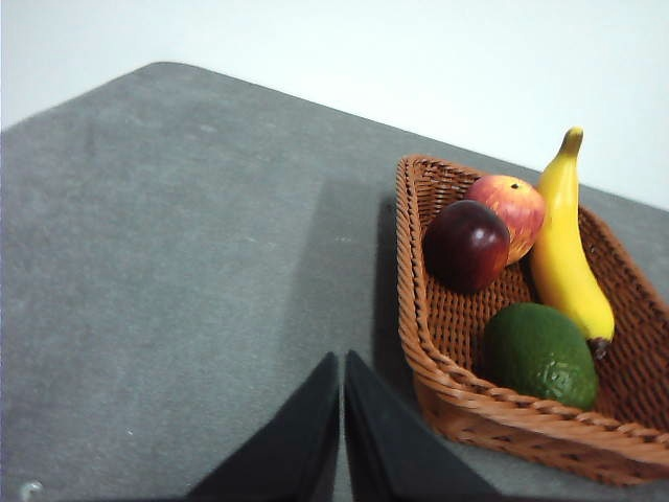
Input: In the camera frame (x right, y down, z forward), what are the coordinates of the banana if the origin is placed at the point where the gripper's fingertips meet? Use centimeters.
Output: [16.6, -0.7, 23.2]
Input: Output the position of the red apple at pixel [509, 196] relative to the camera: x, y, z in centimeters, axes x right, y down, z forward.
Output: [13.4, -4.5, 38.1]
